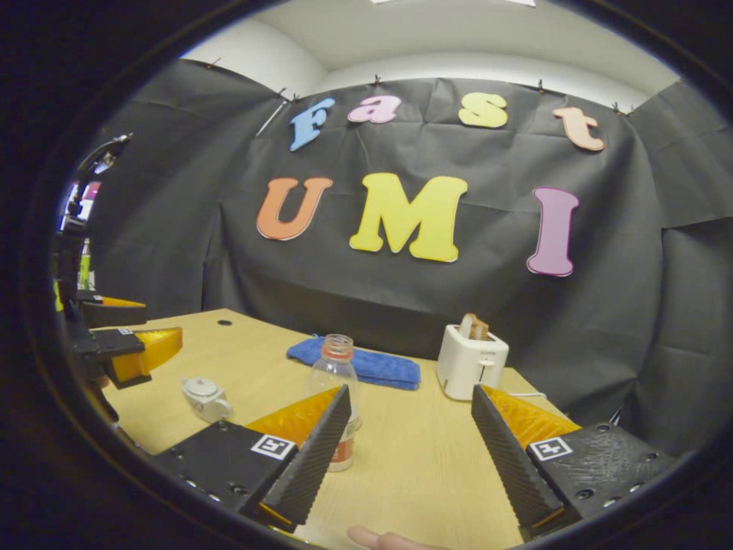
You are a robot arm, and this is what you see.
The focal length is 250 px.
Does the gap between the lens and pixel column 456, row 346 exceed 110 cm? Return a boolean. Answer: False
